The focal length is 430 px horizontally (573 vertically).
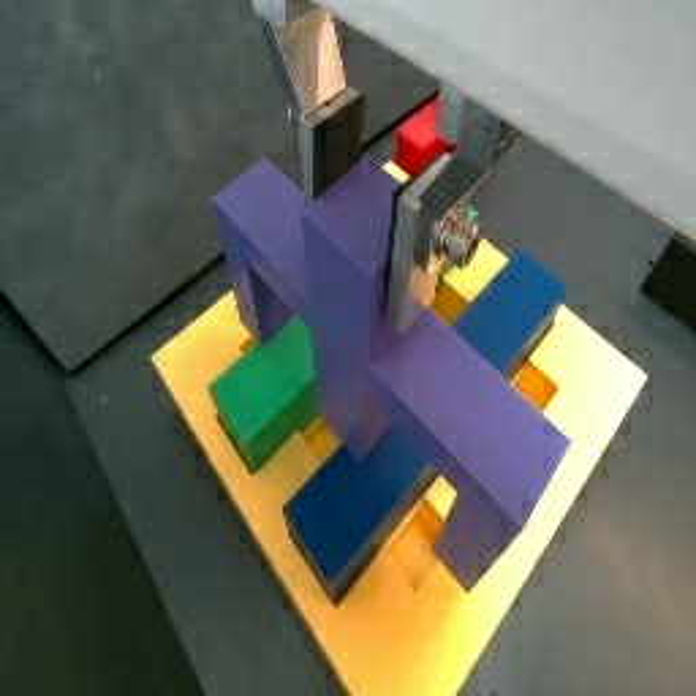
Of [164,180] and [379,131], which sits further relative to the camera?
[379,131]

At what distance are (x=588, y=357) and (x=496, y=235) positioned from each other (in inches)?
6.12

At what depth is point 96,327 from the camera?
0.34 metres

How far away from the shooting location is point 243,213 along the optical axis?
19.3cm

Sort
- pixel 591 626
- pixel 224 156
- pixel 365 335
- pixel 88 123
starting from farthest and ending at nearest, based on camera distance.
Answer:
1. pixel 224 156
2. pixel 88 123
3. pixel 591 626
4. pixel 365 335

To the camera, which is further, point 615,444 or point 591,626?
point 615,444

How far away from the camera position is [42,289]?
12.80 inches

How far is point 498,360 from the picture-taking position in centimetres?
24.4

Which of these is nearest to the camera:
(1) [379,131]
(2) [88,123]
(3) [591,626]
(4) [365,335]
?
(4) [365,335]

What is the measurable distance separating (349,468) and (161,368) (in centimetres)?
14.5

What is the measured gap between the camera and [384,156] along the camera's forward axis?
46.2 cm

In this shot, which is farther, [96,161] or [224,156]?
[224,156]

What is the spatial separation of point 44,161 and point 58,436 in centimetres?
16.1

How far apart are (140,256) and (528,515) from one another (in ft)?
1.10

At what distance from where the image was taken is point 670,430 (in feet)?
1.02

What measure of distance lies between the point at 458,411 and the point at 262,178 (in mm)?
122

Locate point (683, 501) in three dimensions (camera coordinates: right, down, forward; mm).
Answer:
(233, 77, 286)

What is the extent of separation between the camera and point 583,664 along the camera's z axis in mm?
246

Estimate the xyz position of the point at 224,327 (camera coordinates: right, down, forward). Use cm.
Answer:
(-8.0, -1.2, 29.4)

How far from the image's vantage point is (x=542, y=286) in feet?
0.88

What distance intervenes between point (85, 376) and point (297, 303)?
0.824ft

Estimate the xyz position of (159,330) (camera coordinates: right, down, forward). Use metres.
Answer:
(-0.155, -0.013, 0.363)

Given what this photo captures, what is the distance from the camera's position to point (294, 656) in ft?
0.82
